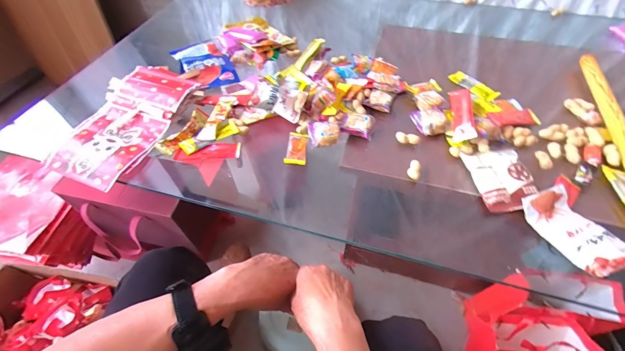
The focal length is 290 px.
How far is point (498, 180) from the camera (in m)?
0.423
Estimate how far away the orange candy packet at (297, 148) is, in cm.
49.3
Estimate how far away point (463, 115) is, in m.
0.485
